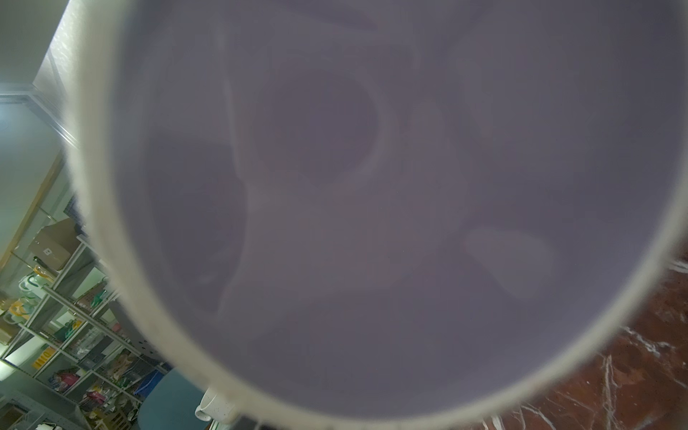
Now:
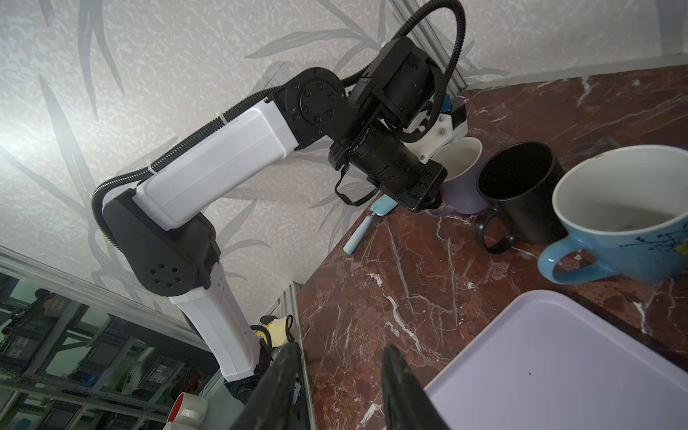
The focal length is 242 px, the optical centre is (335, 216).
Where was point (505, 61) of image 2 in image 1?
out of view
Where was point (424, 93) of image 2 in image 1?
moved
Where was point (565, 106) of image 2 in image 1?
out of view
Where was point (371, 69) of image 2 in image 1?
moved
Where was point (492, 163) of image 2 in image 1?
out of view
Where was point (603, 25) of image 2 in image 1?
out of view
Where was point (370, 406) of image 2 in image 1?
out of view
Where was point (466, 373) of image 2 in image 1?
out of view
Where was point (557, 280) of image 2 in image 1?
out of view
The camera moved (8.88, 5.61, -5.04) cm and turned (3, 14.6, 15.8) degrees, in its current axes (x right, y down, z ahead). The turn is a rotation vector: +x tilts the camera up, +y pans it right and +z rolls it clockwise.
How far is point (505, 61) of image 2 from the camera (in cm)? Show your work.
Match in image 1: out of view, so can't triangulate
Depth ≈ 52.6 cm
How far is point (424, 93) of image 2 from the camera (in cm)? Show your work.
Match in image 1: it moved, so can't triangulate
Depth ≈ 25.9 cm
